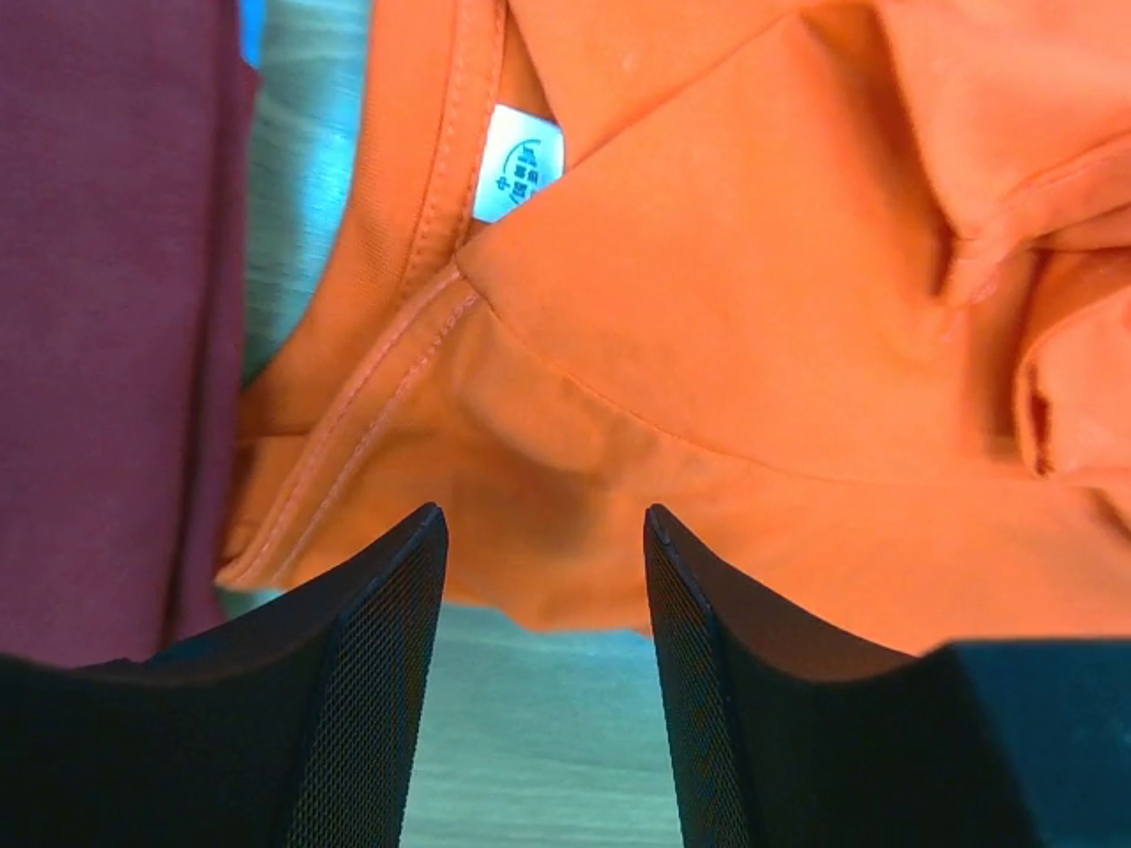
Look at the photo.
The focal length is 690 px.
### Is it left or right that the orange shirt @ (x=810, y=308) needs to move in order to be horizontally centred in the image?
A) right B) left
B

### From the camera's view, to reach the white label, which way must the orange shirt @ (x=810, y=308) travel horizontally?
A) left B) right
A

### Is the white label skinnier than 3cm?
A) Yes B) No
A

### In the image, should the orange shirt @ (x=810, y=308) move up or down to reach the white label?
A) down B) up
B

